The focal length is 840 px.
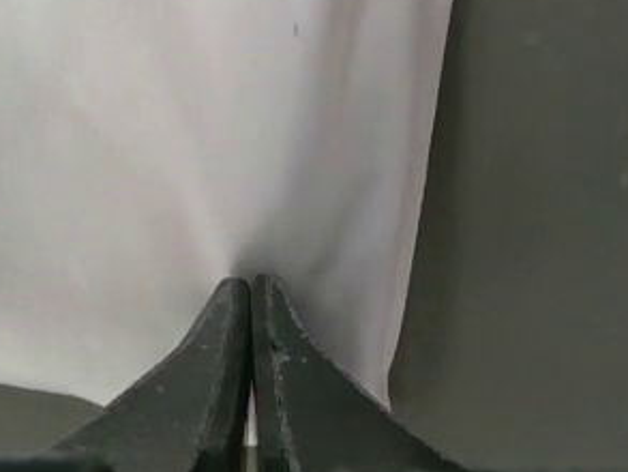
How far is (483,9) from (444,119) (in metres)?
0.018

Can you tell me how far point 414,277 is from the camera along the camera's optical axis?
0.147 m

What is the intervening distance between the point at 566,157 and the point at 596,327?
3.0cm

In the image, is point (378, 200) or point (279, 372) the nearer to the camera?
point (279, 372)

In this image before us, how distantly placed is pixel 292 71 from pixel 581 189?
4.9cm

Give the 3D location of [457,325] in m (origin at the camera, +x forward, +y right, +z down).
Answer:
(0.148, 0.025, 0.015)

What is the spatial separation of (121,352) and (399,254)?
58 millimetres

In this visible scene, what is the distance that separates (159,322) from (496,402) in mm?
62

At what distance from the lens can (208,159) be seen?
0.139 meters

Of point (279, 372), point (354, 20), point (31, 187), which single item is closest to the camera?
point (279, 372)

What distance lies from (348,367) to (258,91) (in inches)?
2.05

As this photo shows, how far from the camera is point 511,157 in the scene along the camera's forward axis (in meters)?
0.135

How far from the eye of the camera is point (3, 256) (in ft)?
0.518

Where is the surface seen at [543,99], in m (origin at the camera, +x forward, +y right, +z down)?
(0.131, 0.036, -0.021)

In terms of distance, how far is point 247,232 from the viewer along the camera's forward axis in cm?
14.2

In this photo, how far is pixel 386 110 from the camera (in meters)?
0.132

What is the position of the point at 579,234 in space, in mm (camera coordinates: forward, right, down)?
(138, 43, 0)

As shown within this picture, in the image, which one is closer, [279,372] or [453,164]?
[279,372]

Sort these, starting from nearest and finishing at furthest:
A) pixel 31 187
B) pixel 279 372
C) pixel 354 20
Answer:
pixel 279 372, pixel 354 20, pixel 31 187

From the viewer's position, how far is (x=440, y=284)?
14.6 cm

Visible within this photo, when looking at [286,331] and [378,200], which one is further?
[378,200]

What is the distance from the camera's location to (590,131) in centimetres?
13.1

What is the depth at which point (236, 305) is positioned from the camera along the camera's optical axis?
12.6 centimetres
